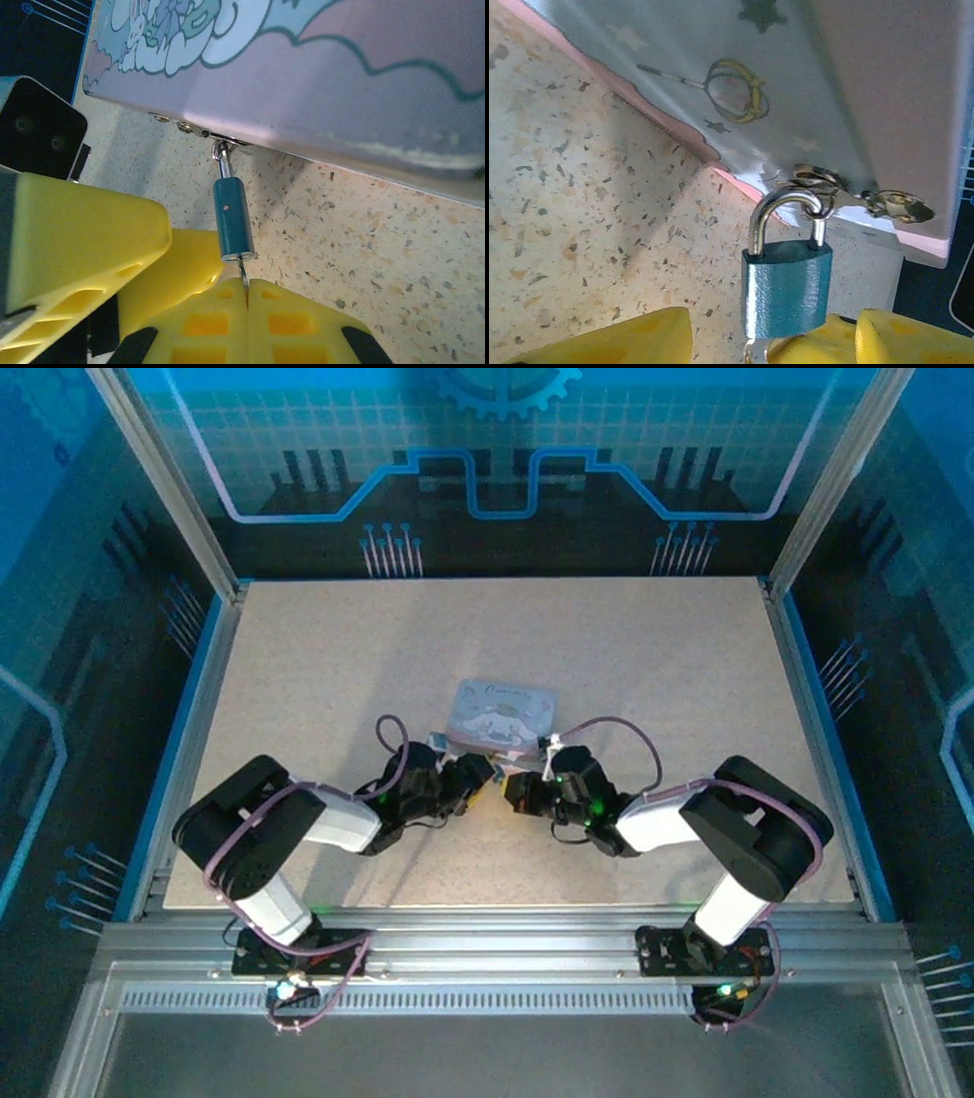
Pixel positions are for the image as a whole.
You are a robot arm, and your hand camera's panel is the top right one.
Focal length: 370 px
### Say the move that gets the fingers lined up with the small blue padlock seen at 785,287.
Move 3 mm to the right and 7 mm up.

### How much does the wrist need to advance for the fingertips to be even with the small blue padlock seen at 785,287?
The small blue padlock seen at 785,287 is 7 mm ahead.

